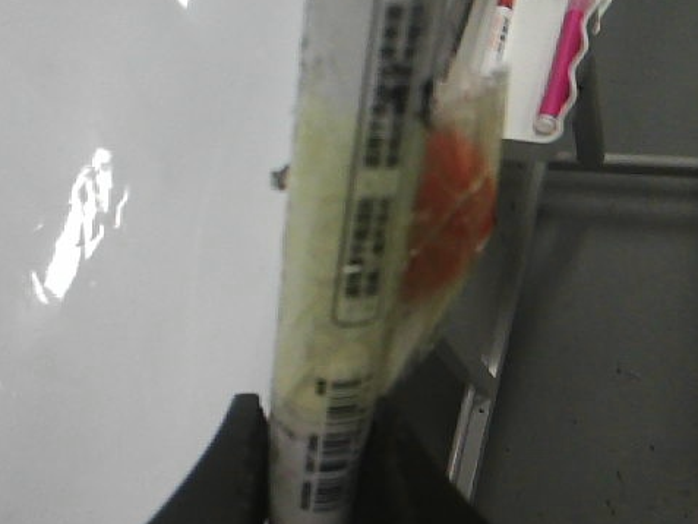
Comparing how far the spot at pixel (368, 133) and the spot at pixel (687, 274) are from the camera, the farther is the spot at pixel (687, 274).
The range from the camera to the spot at pixel (250, 139) is 30.4 cm.
The spot at pixel (250, 139) and the spot at pixel (552, 328) are 92.1 cm apart.
The estimated depth of the spot at pixel (542, 340) from the camera is 113.4 cm.
The camera sees the spot at pixel (654, 327) at a depth of 109.3 cm.
The z-distance from the camera to the spot at pixel (616, 252) is 115.7 cm.
The distance between the lens and the spot at pixel (552, 328) is 113.9 cm.
